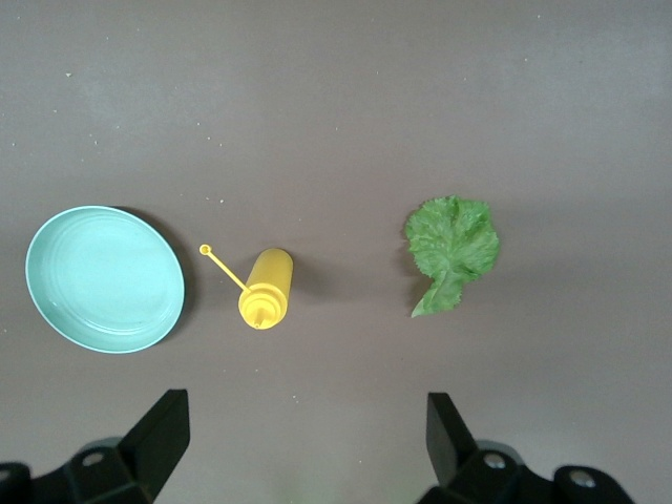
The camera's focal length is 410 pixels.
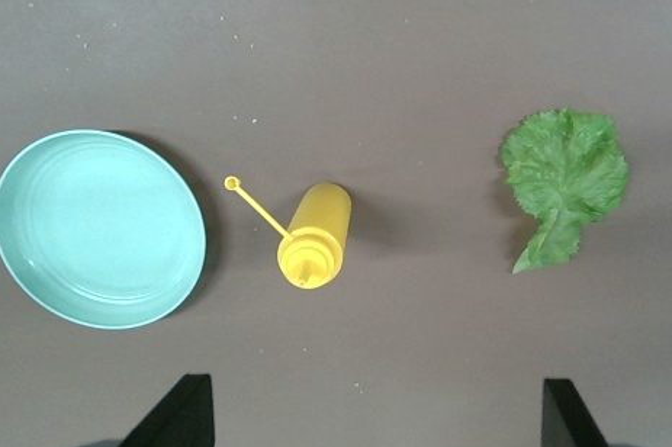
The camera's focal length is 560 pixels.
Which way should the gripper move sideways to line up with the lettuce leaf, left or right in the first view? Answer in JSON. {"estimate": "right"}
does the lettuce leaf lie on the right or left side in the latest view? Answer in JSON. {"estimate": "right"}
